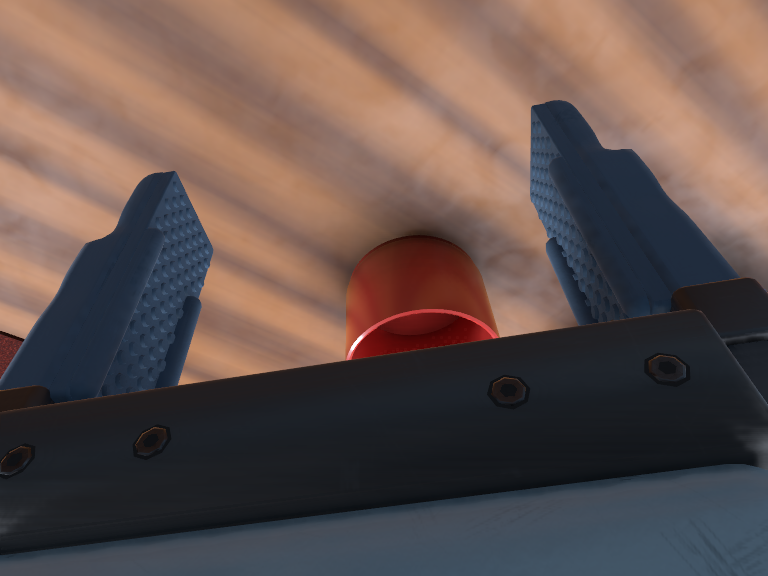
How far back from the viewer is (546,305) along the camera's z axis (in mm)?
374

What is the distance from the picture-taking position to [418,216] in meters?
0.32

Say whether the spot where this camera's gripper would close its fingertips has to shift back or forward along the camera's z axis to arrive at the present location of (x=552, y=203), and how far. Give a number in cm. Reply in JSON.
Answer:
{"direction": "back", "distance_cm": 2.0}

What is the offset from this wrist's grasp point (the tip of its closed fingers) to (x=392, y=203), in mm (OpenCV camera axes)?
(12, -20, 166)

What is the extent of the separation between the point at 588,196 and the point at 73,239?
313mm

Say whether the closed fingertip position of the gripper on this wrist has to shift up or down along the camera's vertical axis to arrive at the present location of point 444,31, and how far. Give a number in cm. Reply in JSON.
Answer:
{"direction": "up", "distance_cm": 9.3}

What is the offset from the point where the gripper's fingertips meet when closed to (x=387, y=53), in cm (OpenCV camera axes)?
(0.9, -8.5, 11.2)

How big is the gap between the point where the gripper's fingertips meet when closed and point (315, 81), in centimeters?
14.2

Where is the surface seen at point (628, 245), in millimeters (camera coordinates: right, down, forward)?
(42, -7, 92)

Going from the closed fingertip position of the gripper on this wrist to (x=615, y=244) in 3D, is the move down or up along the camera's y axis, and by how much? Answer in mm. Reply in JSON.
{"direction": "down", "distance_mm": 22}

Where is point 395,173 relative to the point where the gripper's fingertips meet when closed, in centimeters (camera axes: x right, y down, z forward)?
(1.3, -3.5, 15.3)

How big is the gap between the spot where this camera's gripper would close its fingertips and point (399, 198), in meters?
0.17

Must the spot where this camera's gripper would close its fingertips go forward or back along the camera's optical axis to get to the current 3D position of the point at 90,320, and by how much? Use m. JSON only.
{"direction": "back", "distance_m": 0.048}

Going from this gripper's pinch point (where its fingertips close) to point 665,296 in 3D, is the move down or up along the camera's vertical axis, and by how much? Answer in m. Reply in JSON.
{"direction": "down", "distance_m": 0.031}

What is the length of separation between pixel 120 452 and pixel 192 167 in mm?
257

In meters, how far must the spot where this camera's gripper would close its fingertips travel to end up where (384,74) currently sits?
0.14

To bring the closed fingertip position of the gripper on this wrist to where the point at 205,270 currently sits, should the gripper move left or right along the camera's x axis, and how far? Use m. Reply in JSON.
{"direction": "left", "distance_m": 0.044}

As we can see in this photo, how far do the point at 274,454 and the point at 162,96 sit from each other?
258mm

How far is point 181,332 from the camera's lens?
130 mm

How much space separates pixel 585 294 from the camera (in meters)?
0.12
